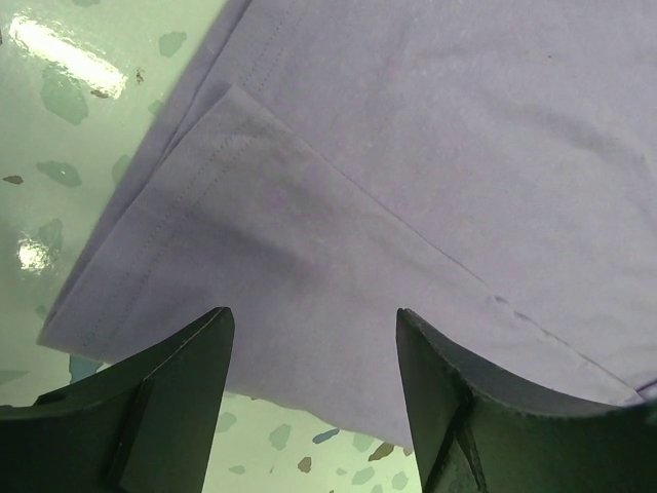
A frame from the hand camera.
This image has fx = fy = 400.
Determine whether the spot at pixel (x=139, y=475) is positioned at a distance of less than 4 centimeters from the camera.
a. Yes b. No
b. No
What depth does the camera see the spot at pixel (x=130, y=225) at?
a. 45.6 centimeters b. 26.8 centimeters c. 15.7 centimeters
c. 15.7 centimeters
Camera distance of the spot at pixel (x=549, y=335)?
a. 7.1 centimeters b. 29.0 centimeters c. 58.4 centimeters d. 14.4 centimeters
b. 29.0 centimeters
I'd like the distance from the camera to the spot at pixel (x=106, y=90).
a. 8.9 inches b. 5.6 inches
b. 5.6 inches
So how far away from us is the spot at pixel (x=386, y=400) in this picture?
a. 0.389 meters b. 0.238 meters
b. 0.238 meters
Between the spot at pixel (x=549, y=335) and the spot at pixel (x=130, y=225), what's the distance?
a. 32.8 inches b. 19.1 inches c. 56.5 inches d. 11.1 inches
d. 11.1 inches
